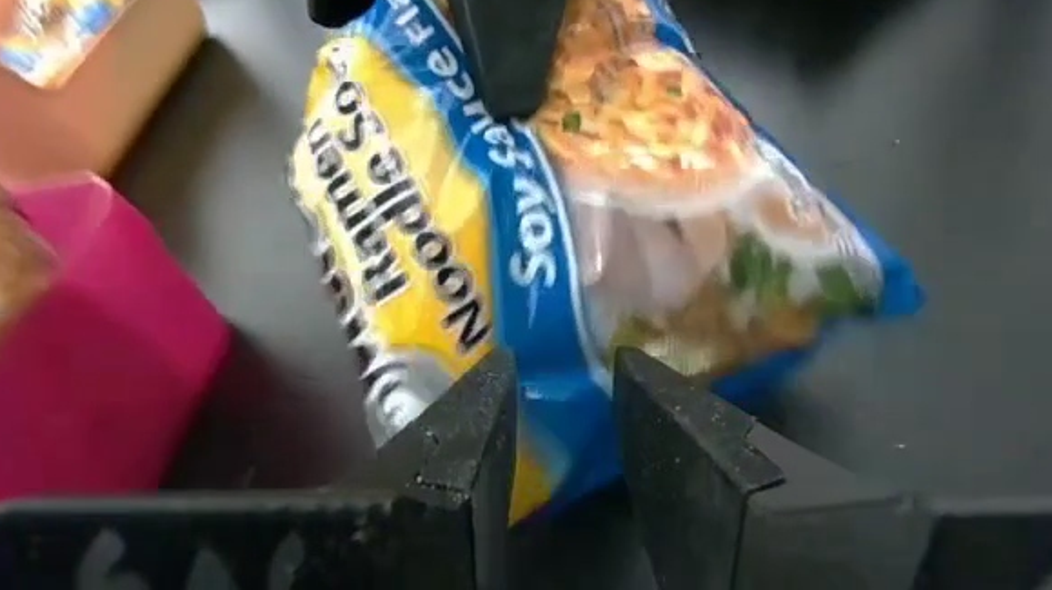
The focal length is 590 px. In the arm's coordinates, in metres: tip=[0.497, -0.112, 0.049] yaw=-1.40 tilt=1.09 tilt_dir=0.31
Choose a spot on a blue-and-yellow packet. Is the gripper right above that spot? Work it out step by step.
Blue-and-yellow packet: pixel (605, 226)
Going straight down, the gripper lands at: (566, 371)
Error right in the image ≈ 0.012 m
Error up in the image ≈ 0.016 m
Image right, in the arm's axes = (cos(yaw), sin(yaw)) = (cos(-1.40), sin(-1.40)) = (0.170, -0.985)
Image up, in the arm's axes = (-sin(yaw), cos(yaw)) = (0.985, 0.170)
Move = error right · image right + error up · image up = 0.012 · (0.170, -0.985) + 0.016 · (0.985, 0.170) = (0.018, -0.009) m
Target = tip + move = (0.497, -0.112) + (0.018, -0.009) = (0.515, -0.121) m
Distance to move = √(0.018² + (-0.009)²) = 0.02012 m
Lined up (within 0.02 m)? 0.02012 ≥ 0.02, so no
